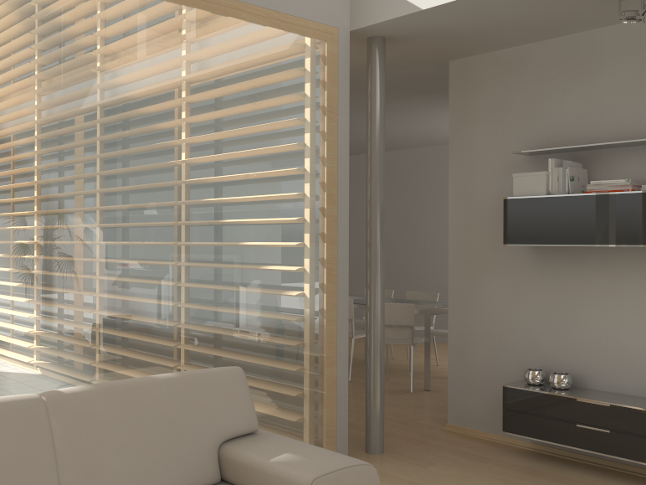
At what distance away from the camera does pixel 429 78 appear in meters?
6.07

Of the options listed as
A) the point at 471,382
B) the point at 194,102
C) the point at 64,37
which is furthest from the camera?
the point at 471,382

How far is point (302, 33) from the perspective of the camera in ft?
14.5

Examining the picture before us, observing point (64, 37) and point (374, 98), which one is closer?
point (64, 37)

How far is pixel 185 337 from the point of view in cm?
385

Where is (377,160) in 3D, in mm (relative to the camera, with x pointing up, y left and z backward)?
(529, -352, -4810)

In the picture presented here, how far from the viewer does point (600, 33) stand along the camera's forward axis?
4676 millimetres

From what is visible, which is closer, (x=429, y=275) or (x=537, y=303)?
(x=537, y=303)

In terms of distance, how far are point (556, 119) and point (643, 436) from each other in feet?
6.61

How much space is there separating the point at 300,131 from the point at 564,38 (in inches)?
73.1

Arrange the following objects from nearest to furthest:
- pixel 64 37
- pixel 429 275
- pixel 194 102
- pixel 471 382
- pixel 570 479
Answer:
1. pixel 64 37
2. pixel 194 102
3. pixel 570 479
4. pixel 471 382
5. pixel 429 275

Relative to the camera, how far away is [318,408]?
4.52 meters

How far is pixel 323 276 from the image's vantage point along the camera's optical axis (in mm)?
4546

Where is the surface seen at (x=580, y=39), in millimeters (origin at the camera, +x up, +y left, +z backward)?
(1280, -1624, -4770)

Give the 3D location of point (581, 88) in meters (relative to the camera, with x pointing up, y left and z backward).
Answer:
(0.97, -1.63, -4.76)

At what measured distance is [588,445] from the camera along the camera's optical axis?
4.41m

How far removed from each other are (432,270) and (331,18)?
6203mm

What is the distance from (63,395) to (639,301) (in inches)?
134

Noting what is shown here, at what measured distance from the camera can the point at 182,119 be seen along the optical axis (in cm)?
384

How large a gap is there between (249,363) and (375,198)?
54.4 inches

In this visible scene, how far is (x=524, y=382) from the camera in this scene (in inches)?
193

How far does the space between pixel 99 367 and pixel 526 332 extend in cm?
287
